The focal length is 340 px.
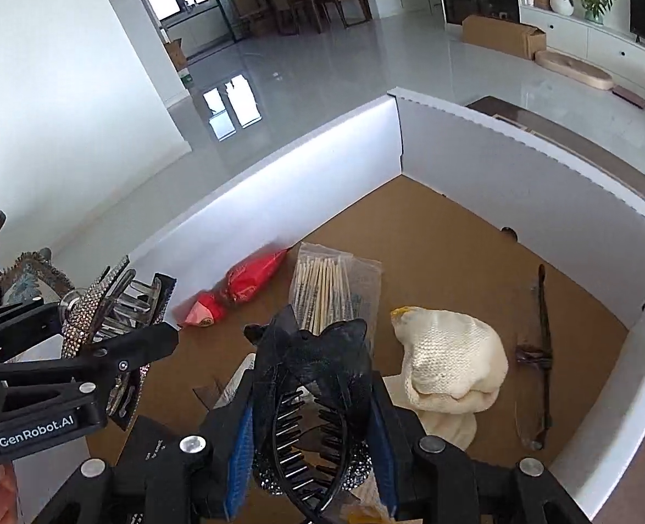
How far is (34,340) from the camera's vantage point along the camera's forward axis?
138mm

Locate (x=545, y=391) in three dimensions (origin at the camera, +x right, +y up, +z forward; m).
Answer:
(0.154, -0.084, 0.183)

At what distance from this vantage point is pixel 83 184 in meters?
1.48

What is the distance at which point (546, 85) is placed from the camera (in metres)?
1.53

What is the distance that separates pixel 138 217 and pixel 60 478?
5.211 feet

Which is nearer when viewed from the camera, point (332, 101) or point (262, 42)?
point (332, 101)

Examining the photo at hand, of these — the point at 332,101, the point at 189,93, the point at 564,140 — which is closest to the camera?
the point at 564,140

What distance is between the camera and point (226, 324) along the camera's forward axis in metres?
0.28

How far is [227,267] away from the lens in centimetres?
29.4

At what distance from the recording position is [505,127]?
0.23 metres

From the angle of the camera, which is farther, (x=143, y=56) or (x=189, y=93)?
(x=189, y=93)

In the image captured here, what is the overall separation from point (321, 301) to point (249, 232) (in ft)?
0.31

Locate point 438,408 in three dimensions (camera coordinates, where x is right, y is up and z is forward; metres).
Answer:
(0.063, -0.077, 0.162)

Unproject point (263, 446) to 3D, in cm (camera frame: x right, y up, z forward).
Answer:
(-1.9, -6.0, 9.7)

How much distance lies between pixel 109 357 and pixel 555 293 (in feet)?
0.98

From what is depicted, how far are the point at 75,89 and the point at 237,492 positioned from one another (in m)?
1.85

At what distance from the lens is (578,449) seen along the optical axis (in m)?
0.15

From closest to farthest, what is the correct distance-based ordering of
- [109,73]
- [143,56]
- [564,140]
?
1. [564,140]
2. [109,73]
3. [143,56]

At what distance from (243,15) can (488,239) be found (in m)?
5.16

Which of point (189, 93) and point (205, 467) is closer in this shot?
point (205, 467)

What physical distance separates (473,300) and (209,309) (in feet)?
0.71

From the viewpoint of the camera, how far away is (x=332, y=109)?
1.77 metres

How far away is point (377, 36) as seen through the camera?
2.69m
